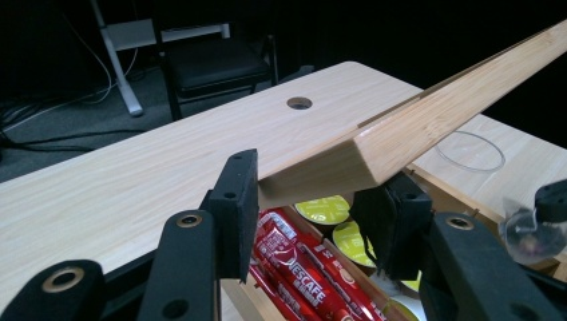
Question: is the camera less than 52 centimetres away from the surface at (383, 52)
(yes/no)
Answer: No.

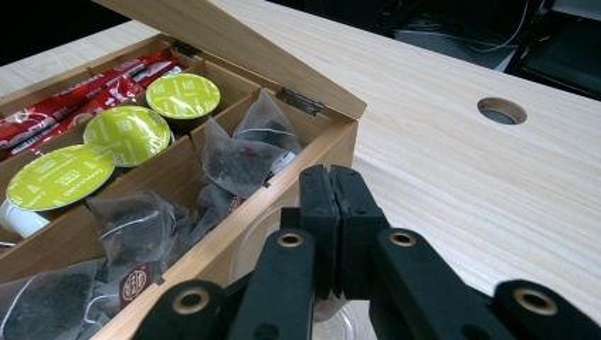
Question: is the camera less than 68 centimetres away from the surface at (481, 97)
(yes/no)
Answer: Yes.

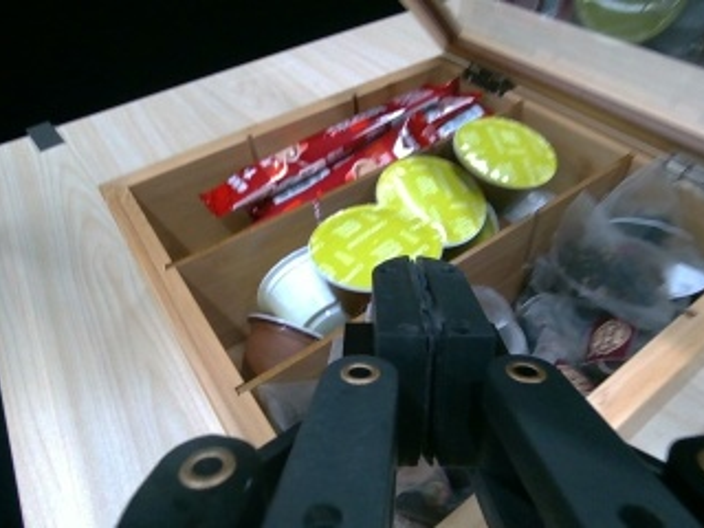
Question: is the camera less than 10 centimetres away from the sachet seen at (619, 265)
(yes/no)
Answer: No.

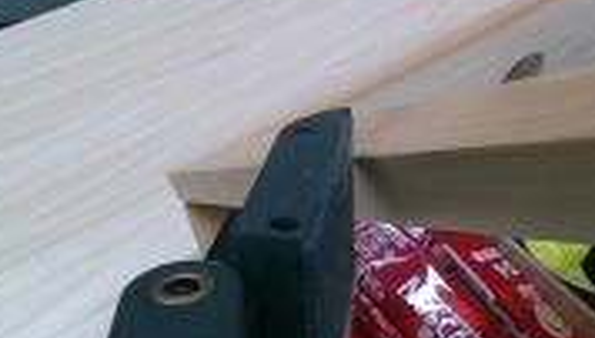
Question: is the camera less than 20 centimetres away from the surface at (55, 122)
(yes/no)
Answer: No.

